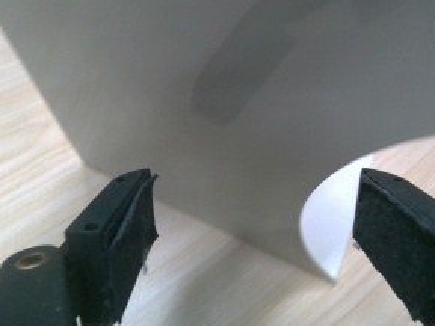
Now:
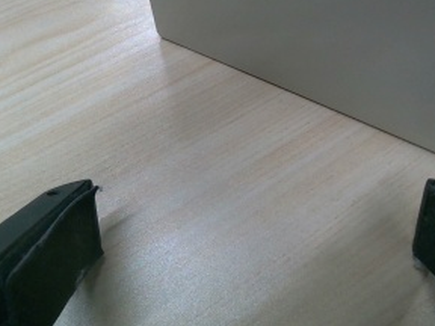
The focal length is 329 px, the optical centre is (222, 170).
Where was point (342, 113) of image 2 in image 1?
[219, 227]
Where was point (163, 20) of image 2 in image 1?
[84, 155]
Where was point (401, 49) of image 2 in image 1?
[236, 202]
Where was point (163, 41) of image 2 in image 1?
[85, 166]
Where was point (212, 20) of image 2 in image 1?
[116, 162]
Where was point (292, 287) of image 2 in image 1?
out of view
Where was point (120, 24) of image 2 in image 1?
[52, 152]
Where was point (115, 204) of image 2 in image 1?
hidden
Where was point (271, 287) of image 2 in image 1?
out of view
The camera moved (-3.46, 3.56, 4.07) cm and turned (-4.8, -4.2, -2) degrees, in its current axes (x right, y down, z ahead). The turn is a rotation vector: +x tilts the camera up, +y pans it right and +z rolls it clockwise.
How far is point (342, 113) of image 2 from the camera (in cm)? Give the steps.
In image 1: (219, 227)
Lens distortion: small
With the camera's turn undone = (219, 227) rotated by (4.8, 4.2, 2) degrees = (242, 199)
Parallax in x = 242 − 342 = -100 px
Pixels from centre = 242 − 222 = 20 px
Depth = (focal length × move right − pixels from centre × move ahead) / parallax = (329 × (-3.46) − 20 × 4.07) / (-100) = (-1138.34 − 81.4) / (-100) = -1219.74 / (-100) = 12.2 cm
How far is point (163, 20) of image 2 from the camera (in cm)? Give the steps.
In image 1: (84, 155)
Lens distortion: small
With the camera's turn undone = (84, 155) rotated by (4.8, 4.2, 2) degrees = (112, 124)
Parallax in y = 124 − 20 = 104 px
Pixels from centre = 124 − 170 = -46 px
Depth = (focal length × move down − pixels from centre × move ahead) / parallax = (329 × 3.56 − (-46) × 4.07) / 104 = (1171.24 − (-187.22)) / 104 = 1358.46 / 104 = 13.1 cm
